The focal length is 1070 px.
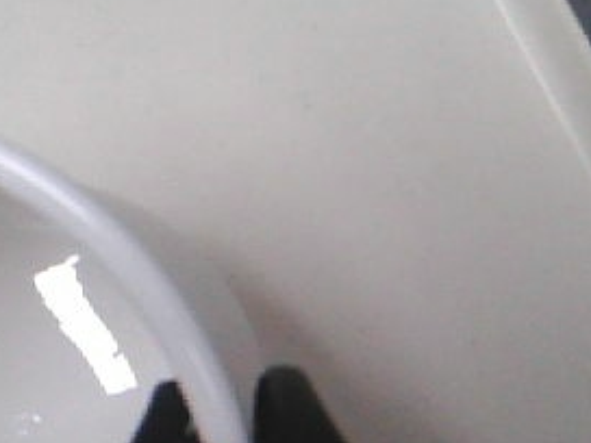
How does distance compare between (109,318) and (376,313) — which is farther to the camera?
(376,313)

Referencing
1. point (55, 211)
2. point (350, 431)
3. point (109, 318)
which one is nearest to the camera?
point (55, 211)

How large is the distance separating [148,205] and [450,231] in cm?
6.6

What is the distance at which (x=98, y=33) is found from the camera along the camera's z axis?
23.5 cm

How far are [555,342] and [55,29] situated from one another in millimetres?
129

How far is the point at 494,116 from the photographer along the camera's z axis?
24.1cm

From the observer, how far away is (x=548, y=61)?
243 mm

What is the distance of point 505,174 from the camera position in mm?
240

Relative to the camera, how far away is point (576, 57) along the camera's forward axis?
24.0cm

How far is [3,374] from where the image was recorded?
175 millimetres

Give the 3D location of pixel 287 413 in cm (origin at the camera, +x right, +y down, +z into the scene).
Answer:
(-0.1, 1.8, 10.3)

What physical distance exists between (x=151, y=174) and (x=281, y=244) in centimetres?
3.2

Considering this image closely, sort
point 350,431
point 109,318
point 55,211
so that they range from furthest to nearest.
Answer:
point 350,431 → point 109,318 → point 55,211

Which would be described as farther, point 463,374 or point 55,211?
point 463,374

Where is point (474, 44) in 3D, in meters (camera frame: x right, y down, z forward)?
(0.040, -0.040, 0.243)

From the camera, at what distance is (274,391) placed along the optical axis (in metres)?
0.108

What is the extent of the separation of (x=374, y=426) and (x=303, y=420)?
13.1cm

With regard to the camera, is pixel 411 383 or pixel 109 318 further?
pixel 411 383

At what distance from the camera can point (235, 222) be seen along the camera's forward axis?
232 millimetres

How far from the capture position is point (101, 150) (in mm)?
231

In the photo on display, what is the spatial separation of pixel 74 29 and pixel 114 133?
0.026 meters

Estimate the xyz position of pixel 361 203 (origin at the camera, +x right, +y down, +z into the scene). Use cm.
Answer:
(1.4, -0.4, 23.6)

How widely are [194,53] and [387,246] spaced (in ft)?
0.199
